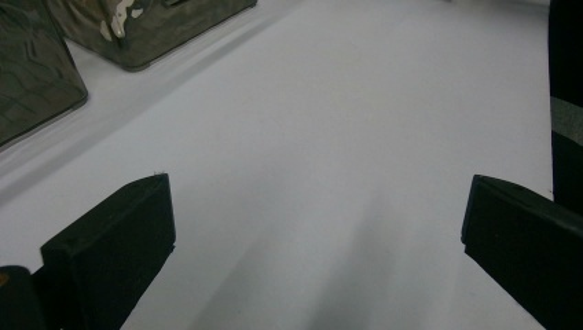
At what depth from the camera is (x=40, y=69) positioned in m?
0.15

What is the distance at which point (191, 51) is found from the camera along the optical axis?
22.3cm

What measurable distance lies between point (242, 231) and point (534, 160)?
19.3 cm

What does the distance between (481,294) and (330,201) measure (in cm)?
8.1

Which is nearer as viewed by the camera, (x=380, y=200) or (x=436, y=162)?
(x=380, y=200)

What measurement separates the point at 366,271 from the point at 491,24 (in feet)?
1.07

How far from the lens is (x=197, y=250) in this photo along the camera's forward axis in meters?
0.13

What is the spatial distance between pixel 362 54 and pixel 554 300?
0.22 meters

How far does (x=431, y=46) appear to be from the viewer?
27.3cm

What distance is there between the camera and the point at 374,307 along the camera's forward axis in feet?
0.41

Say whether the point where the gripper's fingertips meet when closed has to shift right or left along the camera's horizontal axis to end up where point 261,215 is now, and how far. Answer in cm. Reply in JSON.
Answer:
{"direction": "left", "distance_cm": 2.4}

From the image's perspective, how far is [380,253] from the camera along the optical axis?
142 millimetres

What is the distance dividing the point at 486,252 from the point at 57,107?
0.682 ft

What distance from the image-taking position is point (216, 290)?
122mm

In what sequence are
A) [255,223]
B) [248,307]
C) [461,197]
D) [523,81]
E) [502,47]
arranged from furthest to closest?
[502,47] → [523,81] → [461,197] → [255,223] → [248,307]

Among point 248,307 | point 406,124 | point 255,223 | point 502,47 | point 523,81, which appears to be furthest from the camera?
point 502,47

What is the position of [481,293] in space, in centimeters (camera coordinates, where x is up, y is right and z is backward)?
(-5.9, 8.7, -13.6)

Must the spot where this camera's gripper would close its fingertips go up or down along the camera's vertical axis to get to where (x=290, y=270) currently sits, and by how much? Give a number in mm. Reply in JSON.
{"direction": "down", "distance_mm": 39}

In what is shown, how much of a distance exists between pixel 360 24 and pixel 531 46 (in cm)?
17.5

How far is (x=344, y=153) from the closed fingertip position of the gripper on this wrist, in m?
0.07

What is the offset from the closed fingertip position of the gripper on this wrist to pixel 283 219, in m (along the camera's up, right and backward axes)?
(-0.019, -0.013, -0.033)

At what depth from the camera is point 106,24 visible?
175 mm

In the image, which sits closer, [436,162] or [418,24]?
[436,162]

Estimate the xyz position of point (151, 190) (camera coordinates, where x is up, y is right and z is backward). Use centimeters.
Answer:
(-0.6, -3.4, -7.2)

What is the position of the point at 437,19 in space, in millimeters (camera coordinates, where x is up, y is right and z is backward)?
(152, 153, -310)

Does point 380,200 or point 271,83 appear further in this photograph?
point 271,83

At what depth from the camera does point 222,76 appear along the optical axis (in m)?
0.21
